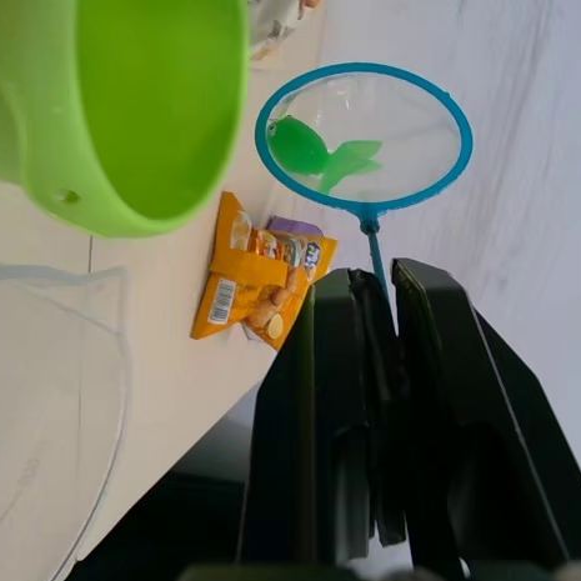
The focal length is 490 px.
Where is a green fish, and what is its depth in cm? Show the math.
Position in the image: (297, 149)
Edges: (268, 143), (367, 172)
Apparent size = √((367 - 268)² + (172 - 143)²) = 103 px
Actual size ≈ 3.7 cm
Distance = focal length · actual size / apparent size = 490 · 3.7 / 103 = 17.6 cm
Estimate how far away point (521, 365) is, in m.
0.066
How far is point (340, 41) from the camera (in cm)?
65.6
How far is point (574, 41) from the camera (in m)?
0.607
